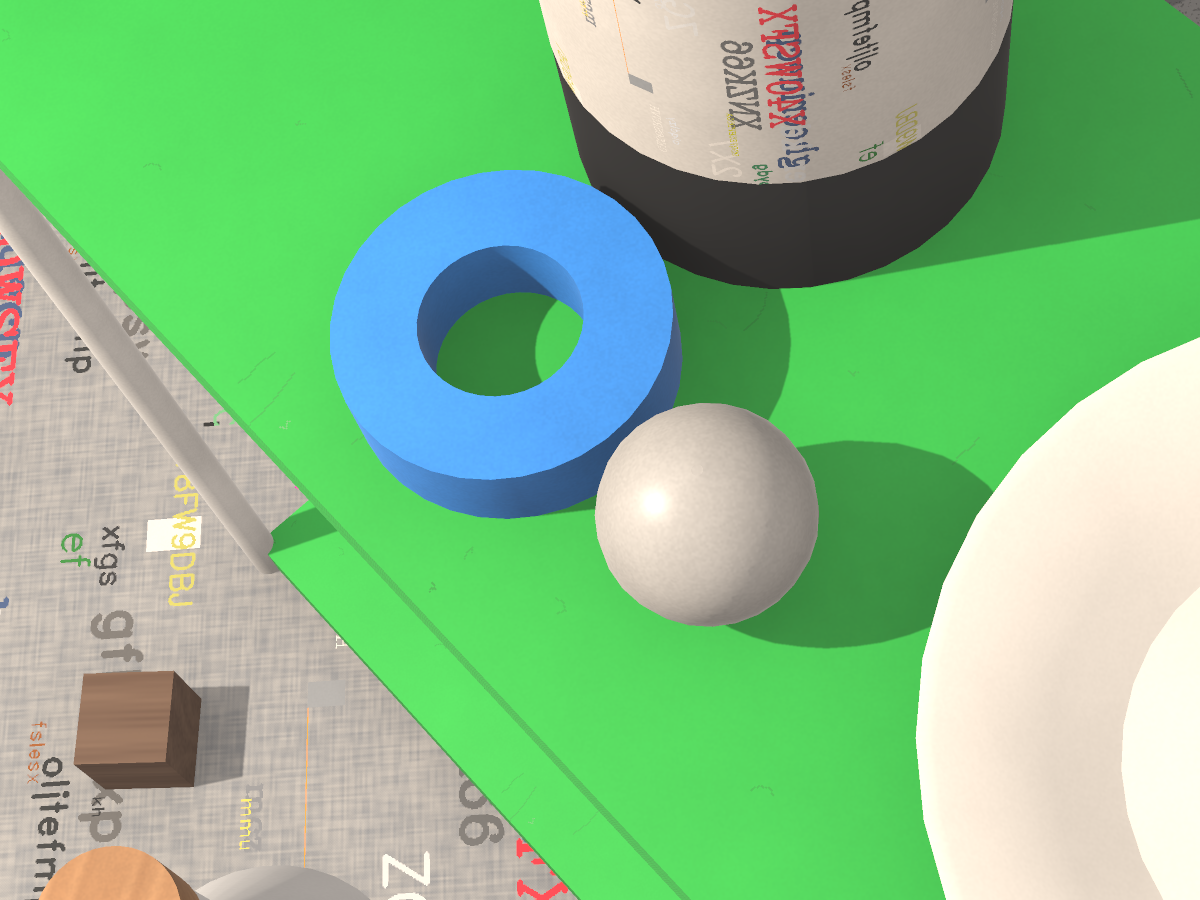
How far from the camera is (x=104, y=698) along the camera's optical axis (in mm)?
729

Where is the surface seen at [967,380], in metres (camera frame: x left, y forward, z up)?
(-0.070, 0.411, 0.013)

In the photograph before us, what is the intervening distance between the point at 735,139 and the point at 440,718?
15.28 inches

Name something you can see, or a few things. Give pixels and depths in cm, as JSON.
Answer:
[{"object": "cube", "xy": [138, 730], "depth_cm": 72.2}]

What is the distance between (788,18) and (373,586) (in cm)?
43.8

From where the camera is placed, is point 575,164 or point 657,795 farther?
point 575,164

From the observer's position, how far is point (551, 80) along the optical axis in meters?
0.451

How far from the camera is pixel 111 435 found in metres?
0.806

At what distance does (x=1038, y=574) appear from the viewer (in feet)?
1.238

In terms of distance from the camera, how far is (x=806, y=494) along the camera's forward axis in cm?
37.5

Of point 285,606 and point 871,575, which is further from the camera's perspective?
point 285,606

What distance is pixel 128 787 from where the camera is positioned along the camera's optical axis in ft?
2.449

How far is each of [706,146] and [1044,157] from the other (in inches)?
3.35

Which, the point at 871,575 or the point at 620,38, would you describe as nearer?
the point at 620,38

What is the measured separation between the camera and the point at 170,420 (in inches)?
25.95

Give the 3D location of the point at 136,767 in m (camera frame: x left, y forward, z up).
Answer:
(0.155, 0.723, -0.106)

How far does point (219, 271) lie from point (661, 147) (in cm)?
10.6

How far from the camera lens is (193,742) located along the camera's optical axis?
0.747 meters
